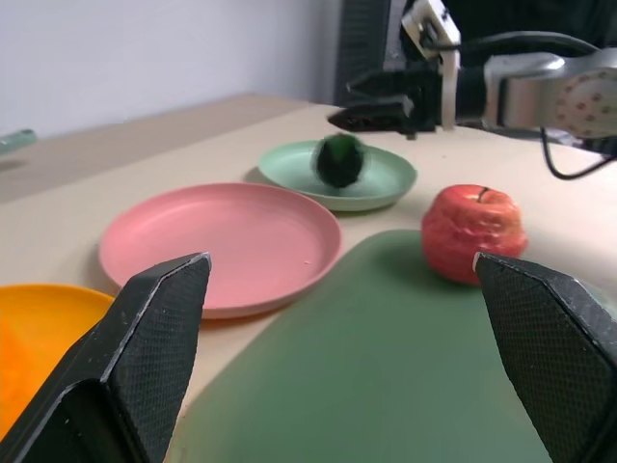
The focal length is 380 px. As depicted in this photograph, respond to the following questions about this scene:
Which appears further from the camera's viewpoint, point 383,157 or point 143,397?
point 383,157

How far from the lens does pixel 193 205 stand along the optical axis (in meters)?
0.38

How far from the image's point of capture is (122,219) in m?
0.33

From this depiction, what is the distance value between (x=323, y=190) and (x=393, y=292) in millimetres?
192

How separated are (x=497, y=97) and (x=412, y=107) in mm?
69

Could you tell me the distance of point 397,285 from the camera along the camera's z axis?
293 mm

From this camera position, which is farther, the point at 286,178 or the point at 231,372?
the point at 286,178

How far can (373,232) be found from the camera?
0.36 m

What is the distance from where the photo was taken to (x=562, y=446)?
66mm

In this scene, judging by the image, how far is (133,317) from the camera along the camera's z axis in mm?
65

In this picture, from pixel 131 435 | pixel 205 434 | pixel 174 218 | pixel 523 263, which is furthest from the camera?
pixel 174 218

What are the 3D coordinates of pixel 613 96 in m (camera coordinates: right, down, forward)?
(0.221, -0.099, 0.272)

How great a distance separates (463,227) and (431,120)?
11.6cm

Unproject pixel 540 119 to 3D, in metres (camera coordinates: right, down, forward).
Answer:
(0.188, -0.093, 0.304)

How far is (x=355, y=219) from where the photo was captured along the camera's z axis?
39.1cm

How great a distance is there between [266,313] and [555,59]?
0.30m

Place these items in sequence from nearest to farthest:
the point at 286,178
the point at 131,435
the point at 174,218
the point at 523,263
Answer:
1. the point at 131,435
2. the point at 523,263
3. the point at 174,218
4. the point at 286,178

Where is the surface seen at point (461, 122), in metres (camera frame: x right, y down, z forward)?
(0.136, -0.099, 0.336)

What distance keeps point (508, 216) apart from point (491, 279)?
0.673 ft

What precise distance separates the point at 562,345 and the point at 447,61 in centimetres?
30.1

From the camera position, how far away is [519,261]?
8.3 centimetres

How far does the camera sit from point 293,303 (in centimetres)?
27.4

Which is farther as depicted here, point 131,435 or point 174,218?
point 174,218
